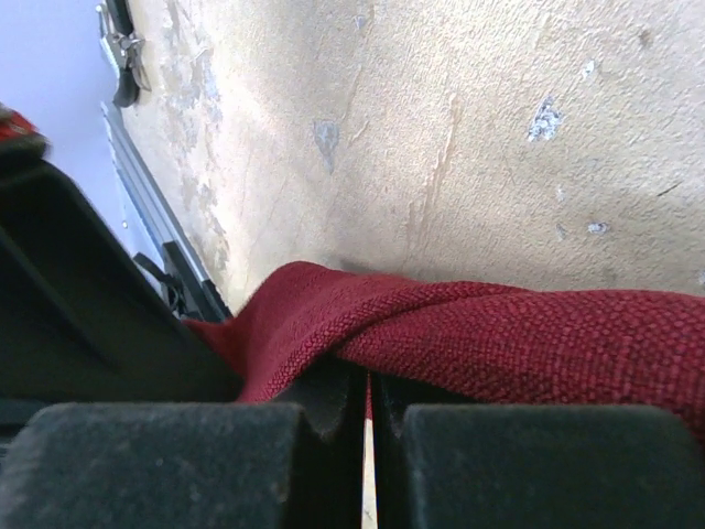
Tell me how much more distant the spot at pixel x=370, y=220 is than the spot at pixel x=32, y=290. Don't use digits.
Forty millimetres
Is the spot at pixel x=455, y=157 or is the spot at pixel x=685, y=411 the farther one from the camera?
The spot at pixel x=455, y=157
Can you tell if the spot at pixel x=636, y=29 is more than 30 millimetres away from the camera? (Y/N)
Y
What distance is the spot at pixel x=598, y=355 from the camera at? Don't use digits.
Sixty-six millimetres
